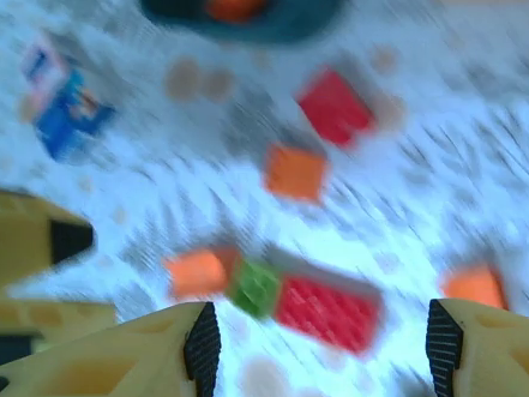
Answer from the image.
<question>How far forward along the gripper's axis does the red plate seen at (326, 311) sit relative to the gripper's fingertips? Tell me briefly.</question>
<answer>14.8 centimetres ahead.</answer>
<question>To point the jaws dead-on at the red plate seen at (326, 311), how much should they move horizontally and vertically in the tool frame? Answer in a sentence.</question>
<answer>Move 0.5 centimetres to the right and 14.4 centimetres down.</answer>
